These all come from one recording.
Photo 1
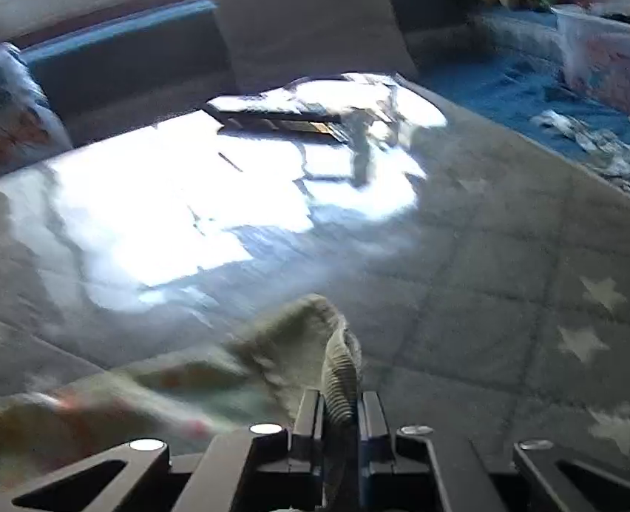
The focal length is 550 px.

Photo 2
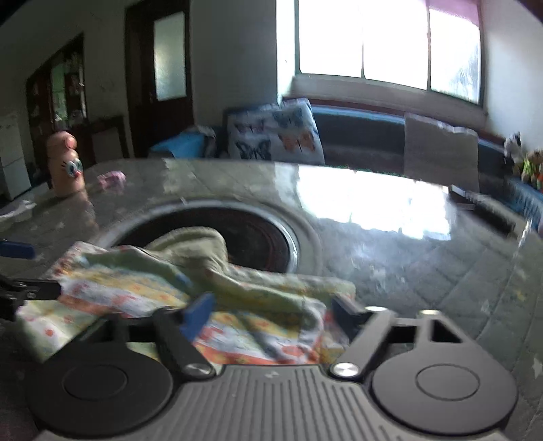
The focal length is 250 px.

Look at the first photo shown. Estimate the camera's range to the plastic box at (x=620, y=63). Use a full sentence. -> Relative to the camera, the plastic box at (x=620, y=63) sits at a depth of 115.2 cm.
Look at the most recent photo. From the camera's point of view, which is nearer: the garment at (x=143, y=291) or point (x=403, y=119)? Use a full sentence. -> Comparing the garment at (x=143, y=291) with point (x=403, y=119), the nearer to the camera is the garment at (x=143, y=291).
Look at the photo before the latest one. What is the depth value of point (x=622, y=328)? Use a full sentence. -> In camera coordinates, point (x=622, y=328) has a depth of 21.2 cm.
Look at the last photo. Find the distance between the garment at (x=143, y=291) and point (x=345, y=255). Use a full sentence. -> The direct distance between the garment at (x=143, y=291) and point (x=345, y=255) works out to 20.6 cm.
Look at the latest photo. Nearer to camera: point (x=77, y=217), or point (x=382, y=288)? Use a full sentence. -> Between point (x=77, y=217) and point (x=382, y=288), the one more in the foreground is point (x=382, y=288).
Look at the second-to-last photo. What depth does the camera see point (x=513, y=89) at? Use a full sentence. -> Point (x=513, y=89) appears at a camera distance of 145.8 cm.
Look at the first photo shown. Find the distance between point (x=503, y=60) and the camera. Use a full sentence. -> The estimated depth of point (x=503, y=60) from the camera is 171.7 cm.
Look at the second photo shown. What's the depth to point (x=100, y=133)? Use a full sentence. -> Point (x=100, y=133) has a depth from the camera of 229.6 cm.
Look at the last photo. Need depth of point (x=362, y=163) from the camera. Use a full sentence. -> The z-distance from the camera to point (x=362, y=163) is 163.7 cm.
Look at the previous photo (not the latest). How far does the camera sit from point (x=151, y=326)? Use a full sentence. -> The z-distance from the camera to point (x=151, y=326) is 27.0 cm.
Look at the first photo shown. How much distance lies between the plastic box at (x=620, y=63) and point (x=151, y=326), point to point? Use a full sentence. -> The direct distance between the plastic box at (x=620, y=63) and point (x=151, y=326) works out to 131.8 cm.
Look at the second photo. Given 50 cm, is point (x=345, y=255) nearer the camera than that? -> Yes.
